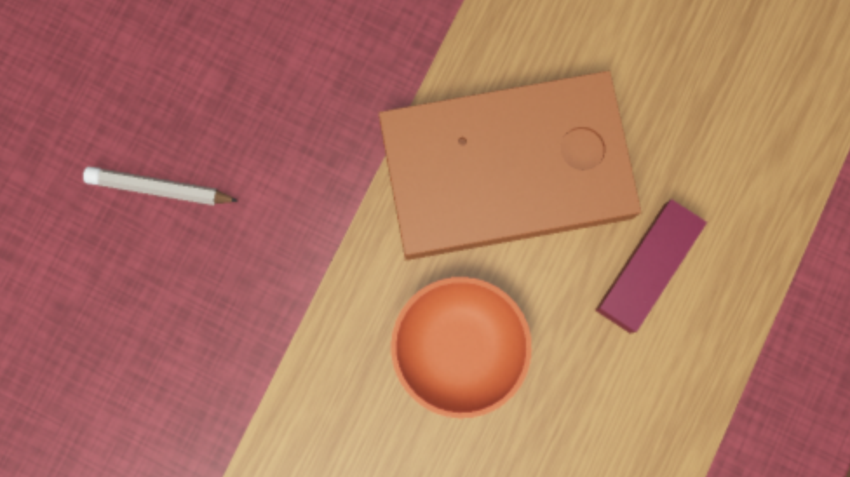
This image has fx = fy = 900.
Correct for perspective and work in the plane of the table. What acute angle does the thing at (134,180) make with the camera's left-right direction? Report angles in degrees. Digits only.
10
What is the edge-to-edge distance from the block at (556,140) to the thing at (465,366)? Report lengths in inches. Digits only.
0.7
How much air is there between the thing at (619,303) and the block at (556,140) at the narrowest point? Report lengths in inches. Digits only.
0.4
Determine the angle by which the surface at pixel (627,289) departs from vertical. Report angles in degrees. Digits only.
89
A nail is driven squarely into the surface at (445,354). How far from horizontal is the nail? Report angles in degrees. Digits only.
90
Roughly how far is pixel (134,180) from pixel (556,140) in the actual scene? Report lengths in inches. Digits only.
10.0
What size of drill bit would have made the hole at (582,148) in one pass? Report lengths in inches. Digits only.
1.0
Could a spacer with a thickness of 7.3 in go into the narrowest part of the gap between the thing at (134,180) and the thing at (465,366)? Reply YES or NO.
NO
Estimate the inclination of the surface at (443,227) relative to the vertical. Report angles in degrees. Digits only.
90
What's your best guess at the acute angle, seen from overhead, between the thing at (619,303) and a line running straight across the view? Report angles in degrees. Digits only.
56
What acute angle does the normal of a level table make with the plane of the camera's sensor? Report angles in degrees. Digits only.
80
